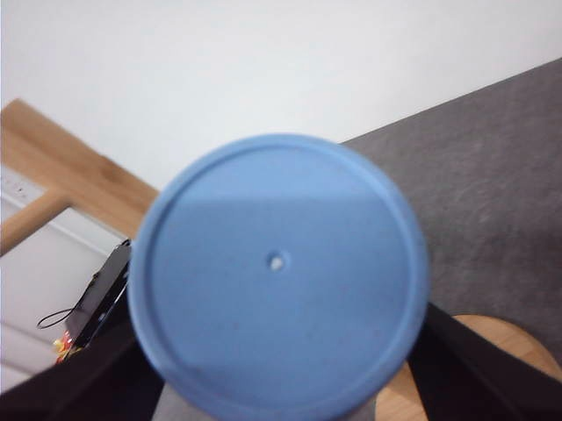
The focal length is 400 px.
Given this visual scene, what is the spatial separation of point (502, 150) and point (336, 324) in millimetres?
409

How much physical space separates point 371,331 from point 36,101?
1.197 m

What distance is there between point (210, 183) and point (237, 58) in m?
0.586

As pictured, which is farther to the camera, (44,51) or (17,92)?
(17,92)

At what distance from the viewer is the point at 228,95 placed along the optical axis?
70.2 cm

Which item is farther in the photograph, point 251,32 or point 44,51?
point 44,51

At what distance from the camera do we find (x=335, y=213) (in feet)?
0.275

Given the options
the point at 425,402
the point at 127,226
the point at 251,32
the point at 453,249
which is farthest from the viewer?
the point at 251,32

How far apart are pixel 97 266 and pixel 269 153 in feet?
7.333

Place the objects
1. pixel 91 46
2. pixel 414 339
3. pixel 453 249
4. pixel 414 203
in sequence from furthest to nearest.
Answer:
pixel 91 46 → pixel 414 203 → pixel 453 249 → pixel 414 339

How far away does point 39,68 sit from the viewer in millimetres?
884

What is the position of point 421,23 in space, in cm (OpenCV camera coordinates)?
(15.5, -21.6, 46.4)

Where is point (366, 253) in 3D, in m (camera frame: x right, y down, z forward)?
(0.016, 0.009, 0.080)

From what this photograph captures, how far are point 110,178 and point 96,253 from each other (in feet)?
6.944

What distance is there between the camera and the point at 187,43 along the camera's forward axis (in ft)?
2.076

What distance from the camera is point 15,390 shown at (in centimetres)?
7.2

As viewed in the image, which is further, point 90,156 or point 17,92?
point 17,92

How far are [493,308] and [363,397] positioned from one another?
30.0 cm

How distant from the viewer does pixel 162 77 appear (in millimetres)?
735

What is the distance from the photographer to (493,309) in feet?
1.067

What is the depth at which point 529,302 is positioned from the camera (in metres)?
0.306

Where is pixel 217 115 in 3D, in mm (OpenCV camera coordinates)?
(-138, -182, 767)

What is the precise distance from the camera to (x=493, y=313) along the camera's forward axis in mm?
322
